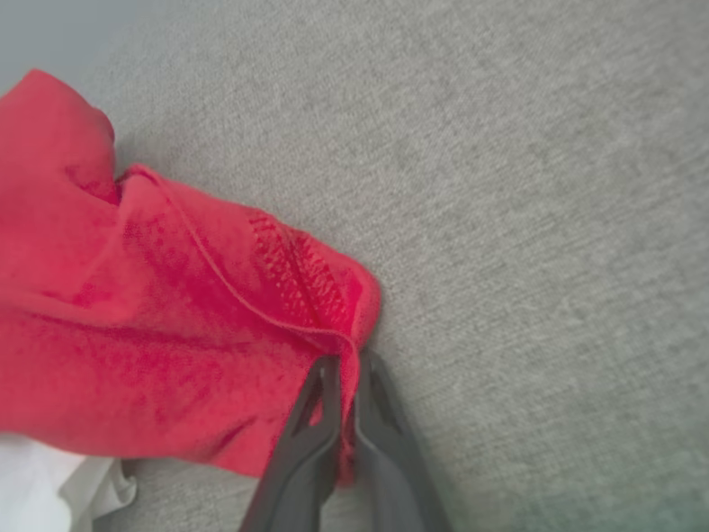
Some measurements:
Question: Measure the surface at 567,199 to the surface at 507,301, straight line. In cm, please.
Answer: 2.3 cm.

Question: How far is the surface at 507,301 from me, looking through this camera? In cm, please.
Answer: 8.5 cm.

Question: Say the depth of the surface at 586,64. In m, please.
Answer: 0.101 m.

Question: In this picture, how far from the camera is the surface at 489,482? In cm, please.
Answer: 7.2 cm.

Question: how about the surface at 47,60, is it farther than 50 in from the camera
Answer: Nope.

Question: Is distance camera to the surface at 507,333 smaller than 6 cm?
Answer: Nope.

